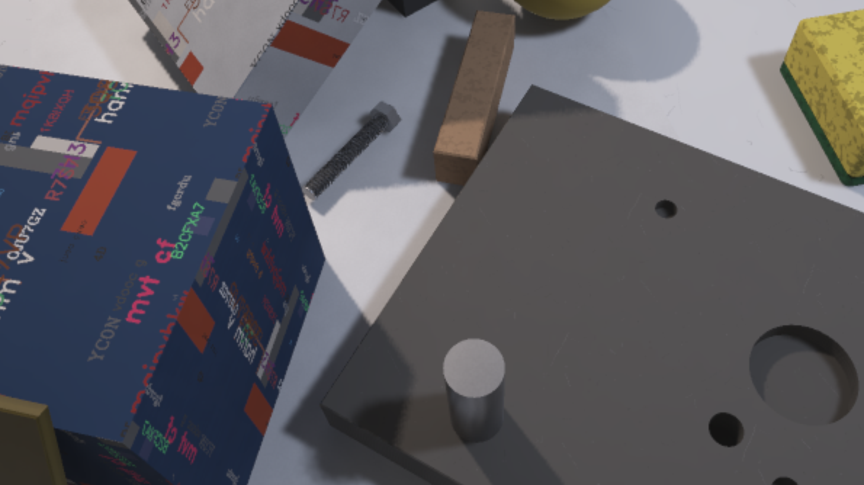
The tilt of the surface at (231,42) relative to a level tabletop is 39°.
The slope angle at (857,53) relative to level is 0°.
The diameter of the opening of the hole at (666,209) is 8 mm.
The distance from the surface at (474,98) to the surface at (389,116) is 38 mm.
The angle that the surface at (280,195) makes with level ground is 90°.
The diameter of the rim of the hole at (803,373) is 35 mm.
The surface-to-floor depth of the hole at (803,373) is 8 mm.
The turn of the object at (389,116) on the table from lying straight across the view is 52°.
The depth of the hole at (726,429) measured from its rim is 14 mm.
